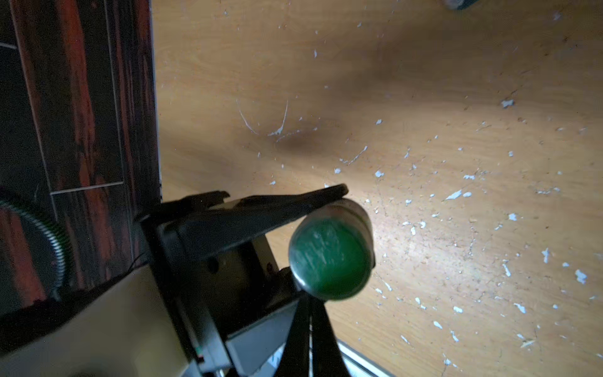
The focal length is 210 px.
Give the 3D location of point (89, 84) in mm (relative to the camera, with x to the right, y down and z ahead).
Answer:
(-417, -185, 407)

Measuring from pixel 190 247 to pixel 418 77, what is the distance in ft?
0.75

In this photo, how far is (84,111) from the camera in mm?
412

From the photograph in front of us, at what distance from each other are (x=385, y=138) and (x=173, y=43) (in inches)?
15.82

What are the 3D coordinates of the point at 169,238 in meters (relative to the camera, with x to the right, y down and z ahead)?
(-0.064, 0.023, 0.099)

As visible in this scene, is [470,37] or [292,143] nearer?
[470,37]

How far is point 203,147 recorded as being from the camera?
1.259ft

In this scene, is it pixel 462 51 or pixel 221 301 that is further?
pixel 462 51

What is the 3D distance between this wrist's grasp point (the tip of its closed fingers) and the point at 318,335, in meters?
0.02

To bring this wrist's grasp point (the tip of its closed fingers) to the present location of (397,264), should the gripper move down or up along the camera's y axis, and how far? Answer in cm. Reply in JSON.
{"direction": "down", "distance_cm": 3.3}

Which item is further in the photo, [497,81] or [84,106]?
[84,106]

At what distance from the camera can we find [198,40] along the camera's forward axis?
1.127 ft

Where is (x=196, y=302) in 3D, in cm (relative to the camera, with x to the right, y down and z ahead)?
(-5.1, 5.1, 9.9)

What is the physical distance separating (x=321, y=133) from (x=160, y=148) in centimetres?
38.9

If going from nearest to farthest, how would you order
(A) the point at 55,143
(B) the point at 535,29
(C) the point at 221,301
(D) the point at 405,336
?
1. (C) the point at 221,301
2. (B) the point at 535,29
3. (D) the point at 405,336
4. (A) the point at 55,143

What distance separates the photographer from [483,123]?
18.3cm

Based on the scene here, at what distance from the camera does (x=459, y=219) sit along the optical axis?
0.672 feet

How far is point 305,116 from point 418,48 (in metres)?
0.13

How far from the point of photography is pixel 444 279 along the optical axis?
0.22 metres

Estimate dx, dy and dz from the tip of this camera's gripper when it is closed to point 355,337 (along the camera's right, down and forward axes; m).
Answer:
(0.068, 0.143, 0.196)

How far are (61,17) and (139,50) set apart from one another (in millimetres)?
112

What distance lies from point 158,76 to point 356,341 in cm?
55.3

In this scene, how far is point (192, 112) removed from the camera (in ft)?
1.26

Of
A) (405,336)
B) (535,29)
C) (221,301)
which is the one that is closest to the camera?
(221,301)

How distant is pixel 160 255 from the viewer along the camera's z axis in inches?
4.10

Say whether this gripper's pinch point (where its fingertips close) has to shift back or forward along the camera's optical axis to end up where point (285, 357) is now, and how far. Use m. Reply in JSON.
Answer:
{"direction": "back", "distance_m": 0.031}

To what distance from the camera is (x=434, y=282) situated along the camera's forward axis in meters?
0.23
